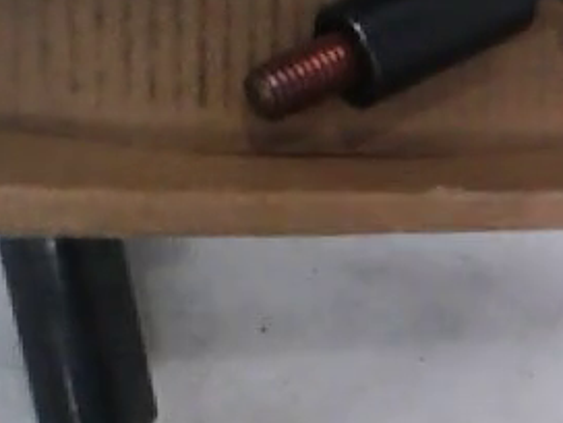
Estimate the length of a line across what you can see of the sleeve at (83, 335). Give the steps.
Actual size ≈ 1.8 cm
Edges: (20, 350), (140, 323)
Size in pixels = √((140 − 20)² + (350 − 323)²) = 123 px
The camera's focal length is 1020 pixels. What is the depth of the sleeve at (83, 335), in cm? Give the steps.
Depth = focal length × actual size ÷ size in pixels = 1020 × 1.8 ÷ 123 = 14.9 cm
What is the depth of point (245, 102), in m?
0.167
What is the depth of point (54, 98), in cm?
15.4
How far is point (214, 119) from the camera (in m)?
0.165
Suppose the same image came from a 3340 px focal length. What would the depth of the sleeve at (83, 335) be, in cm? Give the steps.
Depth = focal length × actual size ÷ size in pixels = 3340 × 1.8 ÷ 123 = 48.9 cm
